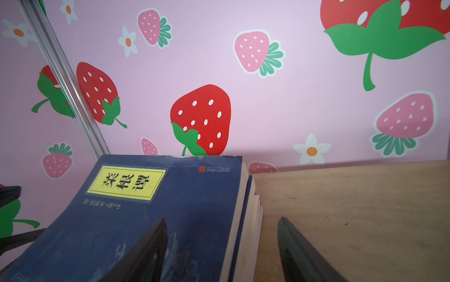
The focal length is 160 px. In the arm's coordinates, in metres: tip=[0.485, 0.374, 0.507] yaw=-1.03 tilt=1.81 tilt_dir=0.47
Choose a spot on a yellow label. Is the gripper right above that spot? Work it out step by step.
Yellow label: at (125, 182)
Going straight down, the gripper lands at: (227, 251)
Offset right in the picture ≈ -0.101 m
Offset up in the picture ≈ 0.075 m
Picture right, in the arm's axes = (cos(yaw), sin(yaw)) = (cos(-1.03), sin(-1.03)) = (0.515, -0.857)
Picture up, in the arm's axes = (-sin(yaw), cos(yaw)) = (0.857, 0.515)
Move = offset right × picture right + offset up × picture up = -0.101 × (0.515, -0.857) + 0.075 × (0.857, 0.515) = (0.012, 0.125) m
Goal = tip + move = (0.485, 0.374) + (0.012, 0.125) = (0.497, 0.499) m
Distance to move = √(0.012² + 0.125²) = 0.126 m
Lined up (within 0.02 m)? 0.126 ≥ 0.02, so no
